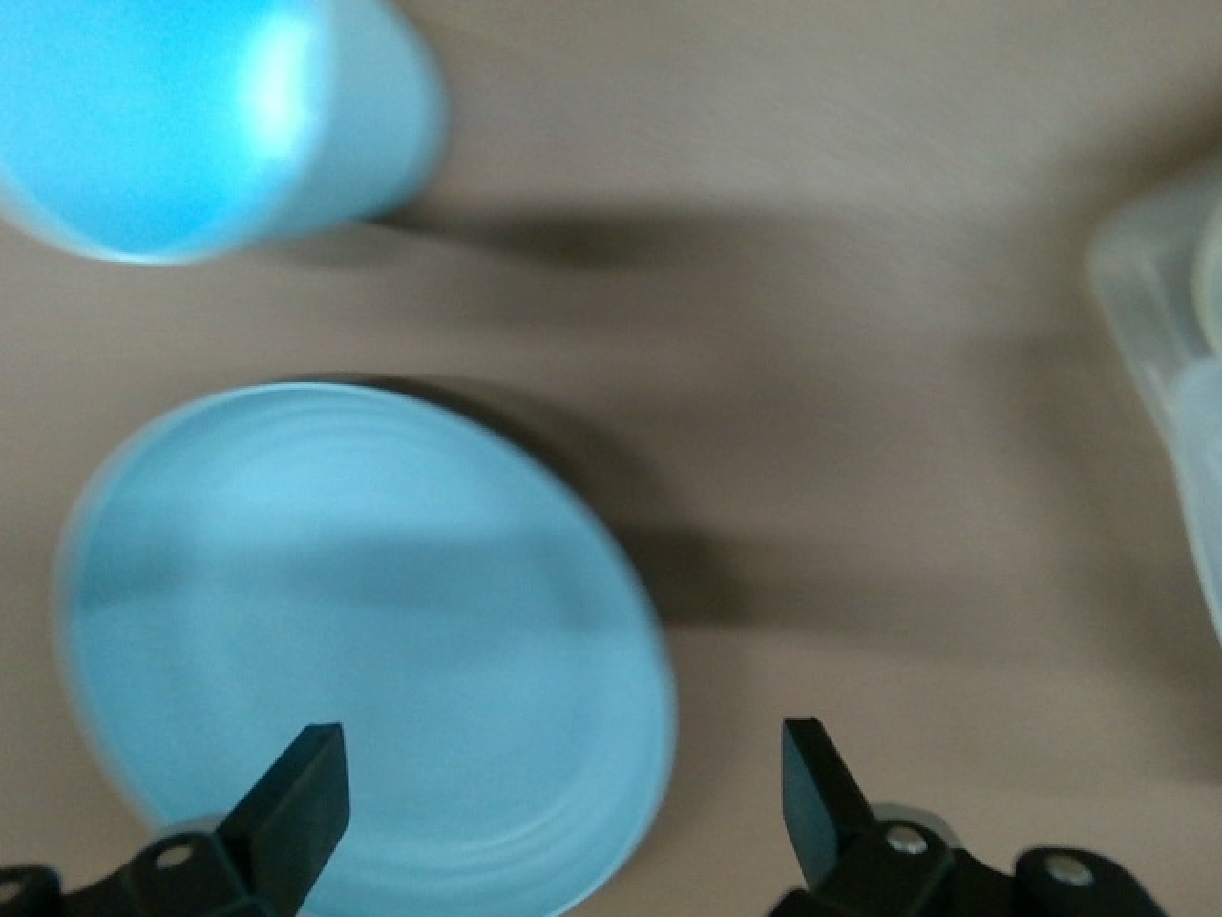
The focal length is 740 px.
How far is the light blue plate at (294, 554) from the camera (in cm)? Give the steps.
Physical span ≈ 20.9 cm
Edge pixels: (63, 649), (663, 649)
Apparent span = 663 − 63 = 600 px
Depth = focal length × physical span ÷ apparent span = 740 × 20.9 ÷ 600 = 25.8 cm
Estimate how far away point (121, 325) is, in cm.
23.0
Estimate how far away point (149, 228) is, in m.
0.159
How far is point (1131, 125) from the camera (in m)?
0.175
